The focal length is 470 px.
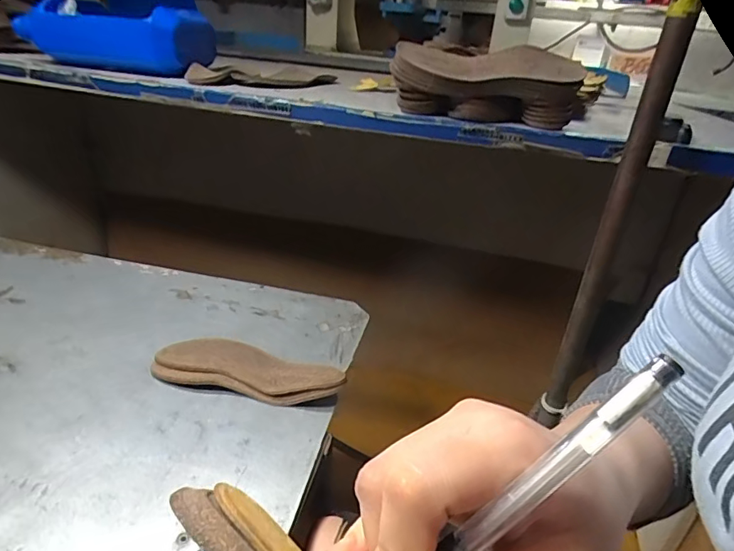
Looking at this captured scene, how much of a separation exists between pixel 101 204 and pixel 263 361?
1.042 meters

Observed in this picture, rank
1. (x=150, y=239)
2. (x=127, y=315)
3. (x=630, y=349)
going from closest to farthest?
(x=630, y=349)
(x=127, y=315)
(x=150, y=239)

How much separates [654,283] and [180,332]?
1028mm

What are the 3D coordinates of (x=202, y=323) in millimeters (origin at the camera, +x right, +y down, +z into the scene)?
(-234, 68, 668)

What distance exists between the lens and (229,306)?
0.719m

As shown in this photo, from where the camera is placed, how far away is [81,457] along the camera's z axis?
17.74 inches

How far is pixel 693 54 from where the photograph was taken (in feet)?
7.262

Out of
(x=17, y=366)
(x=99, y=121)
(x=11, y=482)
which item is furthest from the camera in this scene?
(x=99, y=121)

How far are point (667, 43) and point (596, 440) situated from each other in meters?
0.465

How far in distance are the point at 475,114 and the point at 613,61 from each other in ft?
7.120

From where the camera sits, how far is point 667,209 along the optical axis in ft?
3.390

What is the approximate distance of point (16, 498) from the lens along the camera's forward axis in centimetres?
40.9

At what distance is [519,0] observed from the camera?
1.509 m

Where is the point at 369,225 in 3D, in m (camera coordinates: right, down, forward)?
(0.008, -0.140, 1.313)

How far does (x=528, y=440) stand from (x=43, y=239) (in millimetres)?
1540

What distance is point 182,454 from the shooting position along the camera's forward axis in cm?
46.5

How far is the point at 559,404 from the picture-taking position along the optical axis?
0.649 meters

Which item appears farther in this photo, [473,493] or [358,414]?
[358,414]

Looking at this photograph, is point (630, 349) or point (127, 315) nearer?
point (630, 349)

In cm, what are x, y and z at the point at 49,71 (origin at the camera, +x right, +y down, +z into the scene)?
(-47.0, -30.1, 69.4)

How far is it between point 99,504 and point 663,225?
1145mm

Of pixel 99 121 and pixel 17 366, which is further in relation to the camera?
pixel 99 121

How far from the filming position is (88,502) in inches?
16.19
